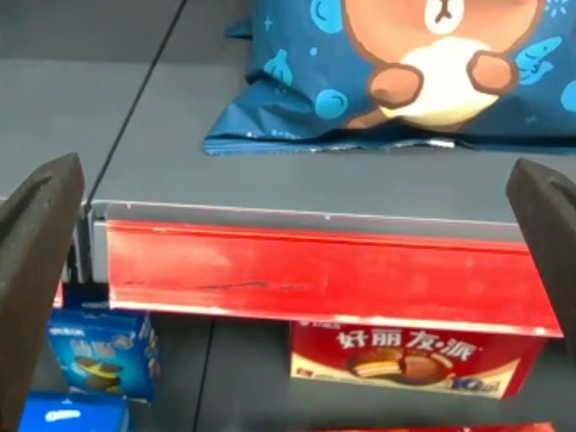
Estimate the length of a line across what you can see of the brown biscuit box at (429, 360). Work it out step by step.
Actual size ~ 26.6 cm
Opposite edges: (292, 352), (530, 367)
Apparent size = sqrt((530 - 292)**2 + (367 - 352)**2) = 238 px
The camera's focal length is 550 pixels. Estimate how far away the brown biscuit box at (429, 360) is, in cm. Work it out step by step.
Distance = focal length * actual size / apparent size = 550 * 26.6 / 238 = 61.5 cm
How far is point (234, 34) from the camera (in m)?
0.389
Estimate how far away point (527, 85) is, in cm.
26.5
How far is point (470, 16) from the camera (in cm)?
24.9
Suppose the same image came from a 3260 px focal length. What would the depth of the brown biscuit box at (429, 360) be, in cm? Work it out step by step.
Distance = focal length * actual size / apparent size = 3260 * 26.6 / 238 = 364.4 cm
